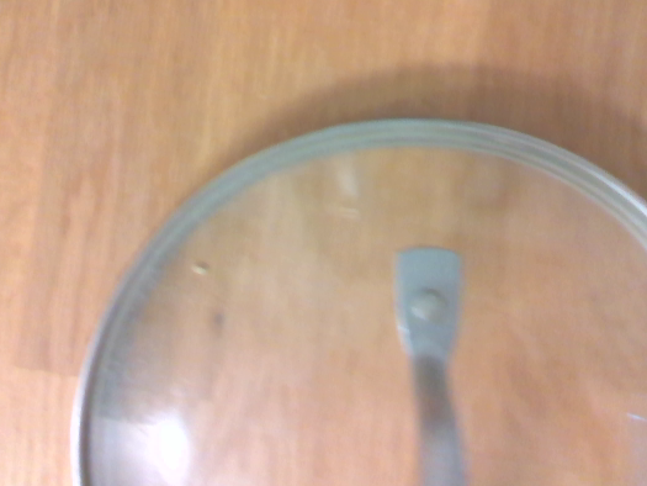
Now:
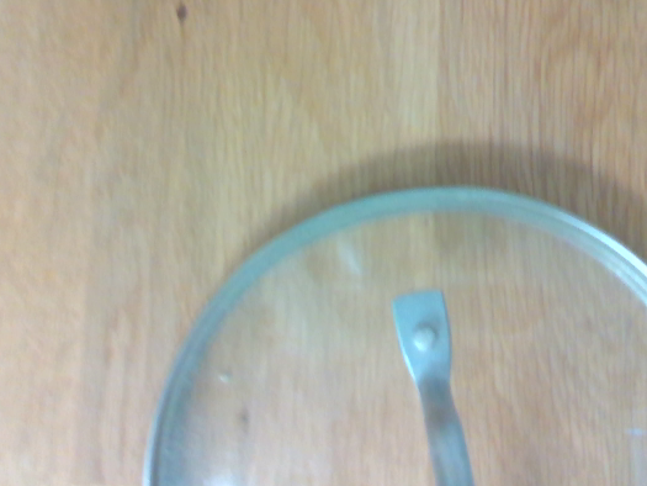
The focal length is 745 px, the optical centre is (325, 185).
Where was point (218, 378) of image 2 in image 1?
[193, 269]
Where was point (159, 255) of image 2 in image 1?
[135, 114]
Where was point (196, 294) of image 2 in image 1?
[175, 165]
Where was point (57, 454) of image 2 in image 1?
out of view
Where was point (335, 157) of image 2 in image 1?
[359, 22]
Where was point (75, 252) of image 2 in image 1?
[34, 97]
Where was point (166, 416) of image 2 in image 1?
[128, 298]
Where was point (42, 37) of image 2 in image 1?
out of view
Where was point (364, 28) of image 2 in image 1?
out of view
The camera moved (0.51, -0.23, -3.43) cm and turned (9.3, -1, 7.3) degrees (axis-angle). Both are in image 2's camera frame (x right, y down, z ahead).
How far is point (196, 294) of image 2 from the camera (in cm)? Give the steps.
Match in image 1: (175, 165)
Lens distortion: small
Without the rotation = (175, 165) rotated by (-9.3, 1, -7.3) degrees = (193, 305)
Shift in y = 305 - 294 = 11 px
Pixels from centre = 305 - 185 = 120 px
Depth = (focal length * move down - pixels from centre * move ahead) / shift = (745 * (-0.23) - 120 * (-3.43)) / 11 = (-171.35 - (-411.6)) / 11 = 240.25 / 11 = 21.8 cm
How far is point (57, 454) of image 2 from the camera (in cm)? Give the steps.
Match in image 1: out of view, so can't triangulate
Depth by eye ≈ 21.0 cm
